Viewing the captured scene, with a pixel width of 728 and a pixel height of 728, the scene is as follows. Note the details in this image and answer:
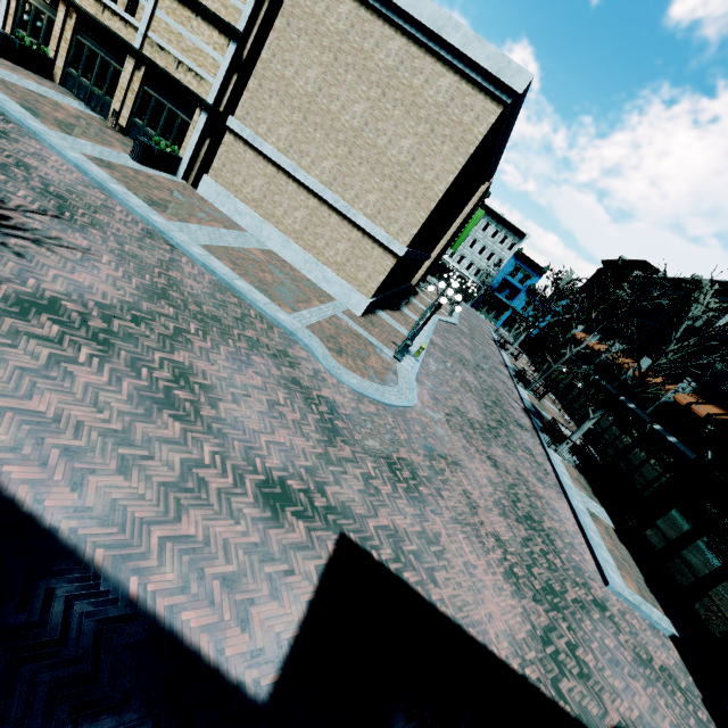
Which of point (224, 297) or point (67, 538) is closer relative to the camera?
point (67, 538)

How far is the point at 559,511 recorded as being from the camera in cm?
1240

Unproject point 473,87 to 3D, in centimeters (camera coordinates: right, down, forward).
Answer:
(393, -993, 1305)

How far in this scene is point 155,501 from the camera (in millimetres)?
4590

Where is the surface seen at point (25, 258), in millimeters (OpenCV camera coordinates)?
(-6188, -1924, 6656)

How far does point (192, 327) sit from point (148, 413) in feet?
9.91

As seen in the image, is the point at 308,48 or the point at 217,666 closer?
the point at 217,666

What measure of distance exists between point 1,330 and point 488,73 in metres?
15.6

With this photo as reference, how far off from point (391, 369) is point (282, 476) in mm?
7795

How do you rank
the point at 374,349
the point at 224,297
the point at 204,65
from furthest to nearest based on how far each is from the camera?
the point at 204,65 → the point at 374,349 → the point at 224,297

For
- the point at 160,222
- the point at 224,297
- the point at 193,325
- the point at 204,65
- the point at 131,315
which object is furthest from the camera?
the point at 204,65

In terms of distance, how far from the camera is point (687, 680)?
8.73 metres

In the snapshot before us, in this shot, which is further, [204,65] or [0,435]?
[204,65]

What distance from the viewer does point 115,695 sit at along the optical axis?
3100 millimetres

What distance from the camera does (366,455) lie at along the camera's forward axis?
8180 millimetres

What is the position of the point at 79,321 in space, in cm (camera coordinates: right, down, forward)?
(-487, -73, 622)

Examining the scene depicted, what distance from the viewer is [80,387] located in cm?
523

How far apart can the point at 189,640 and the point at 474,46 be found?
1727cm

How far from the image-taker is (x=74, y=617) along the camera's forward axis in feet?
10.9

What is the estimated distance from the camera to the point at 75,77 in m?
16.8

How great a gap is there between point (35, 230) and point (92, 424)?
5.41m

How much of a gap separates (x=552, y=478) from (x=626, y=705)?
866cm

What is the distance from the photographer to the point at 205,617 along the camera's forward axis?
3.93 m
